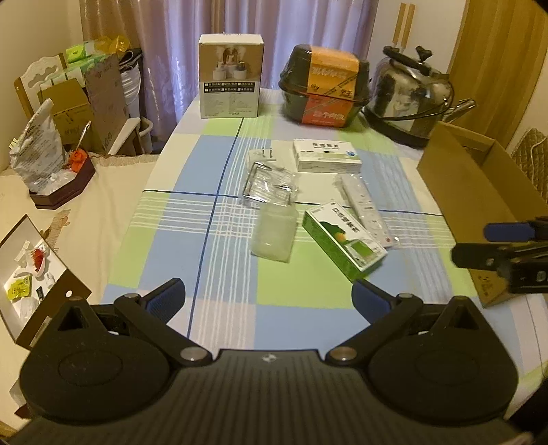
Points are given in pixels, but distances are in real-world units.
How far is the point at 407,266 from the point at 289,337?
0.201 meters

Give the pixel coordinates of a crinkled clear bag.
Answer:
[269, 185]

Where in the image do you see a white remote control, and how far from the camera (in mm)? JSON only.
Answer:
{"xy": [365, 209], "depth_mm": 378}

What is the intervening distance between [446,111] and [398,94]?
0.423ft

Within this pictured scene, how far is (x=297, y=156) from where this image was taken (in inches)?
17.32

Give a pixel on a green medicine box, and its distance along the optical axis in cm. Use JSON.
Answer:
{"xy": [344, 240], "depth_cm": 31.6}

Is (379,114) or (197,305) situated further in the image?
(379,114)

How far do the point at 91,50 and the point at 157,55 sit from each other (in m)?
0.482

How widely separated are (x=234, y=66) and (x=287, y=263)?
40.2 cm

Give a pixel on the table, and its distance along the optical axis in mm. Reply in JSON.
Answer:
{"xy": [219, 192], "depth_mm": 396}

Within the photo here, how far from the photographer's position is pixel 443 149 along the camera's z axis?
0.396 m

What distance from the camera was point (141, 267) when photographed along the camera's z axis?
0.295m

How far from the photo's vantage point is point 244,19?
3.672 ft

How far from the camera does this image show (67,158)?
759mm

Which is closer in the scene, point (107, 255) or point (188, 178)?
point (188, 178)

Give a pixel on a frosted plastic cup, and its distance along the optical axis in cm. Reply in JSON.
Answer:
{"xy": [274, 233], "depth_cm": 34.3}

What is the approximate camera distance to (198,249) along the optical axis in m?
0.325

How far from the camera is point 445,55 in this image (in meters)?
0.568

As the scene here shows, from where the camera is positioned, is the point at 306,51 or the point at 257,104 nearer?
the point at 306,51

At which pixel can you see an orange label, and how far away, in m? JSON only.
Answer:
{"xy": [325, 92], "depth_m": 0.473}

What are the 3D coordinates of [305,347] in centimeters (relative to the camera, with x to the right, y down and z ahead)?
(3.9, 13.9, 25.1)

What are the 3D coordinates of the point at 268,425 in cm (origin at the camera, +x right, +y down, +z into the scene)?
(0.0, 4.1, 3.8)

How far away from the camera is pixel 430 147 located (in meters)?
0.439
